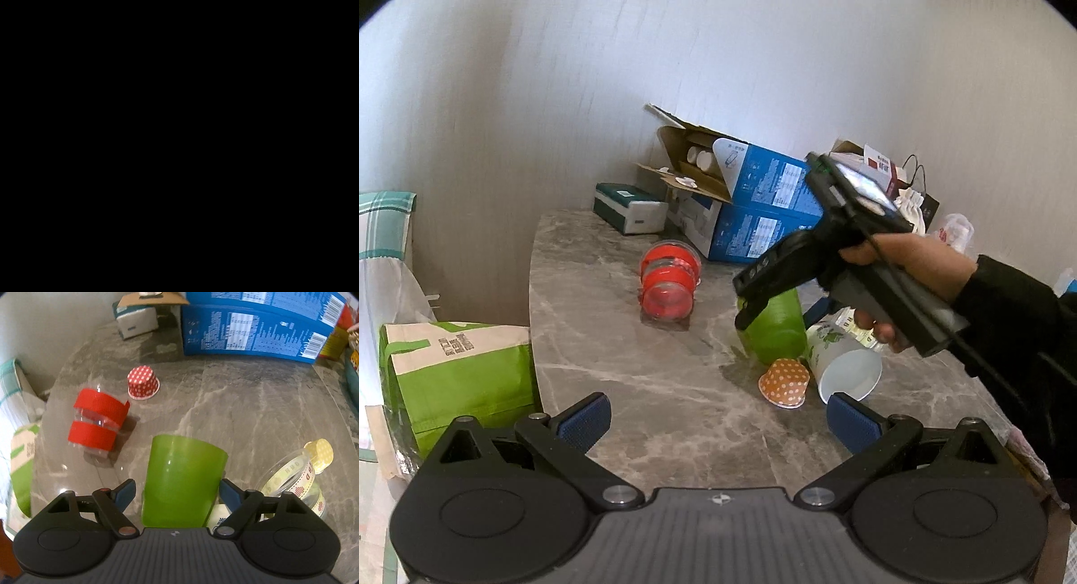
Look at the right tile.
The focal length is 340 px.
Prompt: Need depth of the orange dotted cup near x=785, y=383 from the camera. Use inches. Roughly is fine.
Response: 12 inches.

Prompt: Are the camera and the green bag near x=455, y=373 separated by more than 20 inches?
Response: No.

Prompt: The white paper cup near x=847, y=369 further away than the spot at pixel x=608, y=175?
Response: No.

